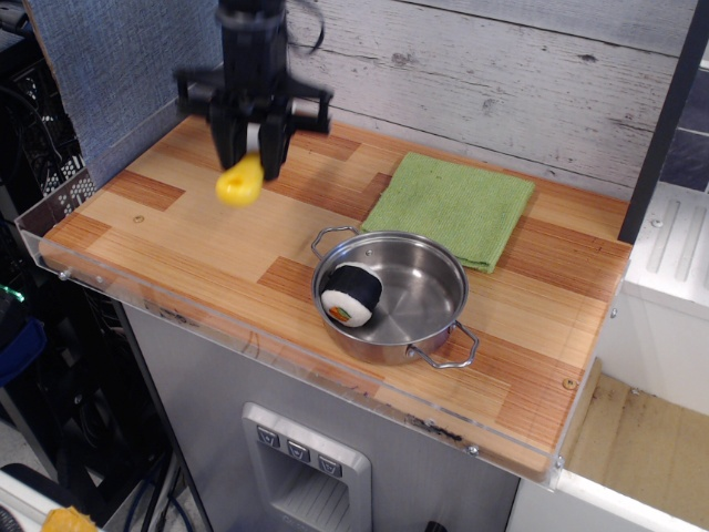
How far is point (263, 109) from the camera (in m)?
0.439
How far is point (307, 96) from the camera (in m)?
0.419
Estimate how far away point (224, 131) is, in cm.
43.7
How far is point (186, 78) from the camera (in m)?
0.426
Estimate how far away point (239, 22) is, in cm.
38.5
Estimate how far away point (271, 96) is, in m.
0.419
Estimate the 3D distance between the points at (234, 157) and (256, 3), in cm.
11.0
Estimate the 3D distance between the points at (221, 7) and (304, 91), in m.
0.069
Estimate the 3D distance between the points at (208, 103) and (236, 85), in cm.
3.2
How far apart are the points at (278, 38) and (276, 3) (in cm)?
2.5
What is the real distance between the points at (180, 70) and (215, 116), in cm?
3.9
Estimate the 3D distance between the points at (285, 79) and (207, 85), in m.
0.049
